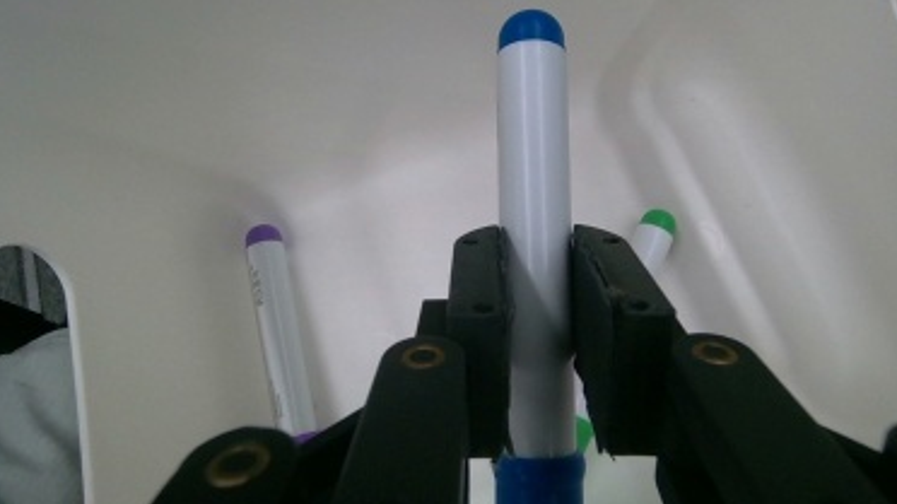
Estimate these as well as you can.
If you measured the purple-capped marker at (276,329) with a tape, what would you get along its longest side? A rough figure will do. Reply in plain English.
At full length, the purple-capped marker at (276,329) measures close to 9 cm.

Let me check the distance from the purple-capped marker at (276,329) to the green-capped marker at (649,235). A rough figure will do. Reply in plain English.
The estimated distance from the green-capped marker at (649,235) to the purple-capped marker at (276,329) is 16 cm.

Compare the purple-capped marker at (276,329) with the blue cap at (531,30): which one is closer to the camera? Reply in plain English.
The nearer to the camera, of the purple-capped marker at (276,329) and the blue cap at (531,30), is the blue cap.

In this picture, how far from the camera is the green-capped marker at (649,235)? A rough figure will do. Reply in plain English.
Measured from the camera, the green-capped marker at (649,235) is 22 cm away.

